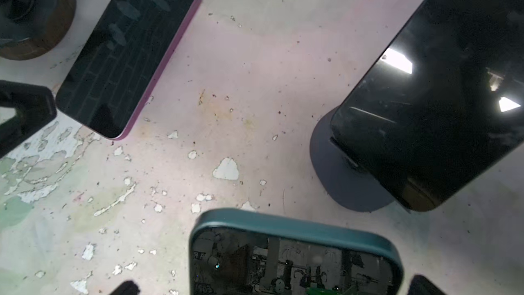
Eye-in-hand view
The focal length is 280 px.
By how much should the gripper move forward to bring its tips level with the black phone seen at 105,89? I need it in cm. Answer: About 16.8 cm, forward only.
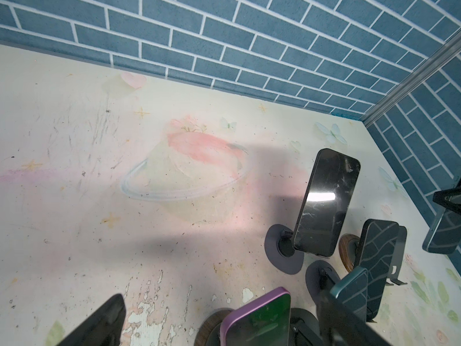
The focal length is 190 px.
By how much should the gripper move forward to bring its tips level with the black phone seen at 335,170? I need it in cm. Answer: About 20.8 cm, forward only.
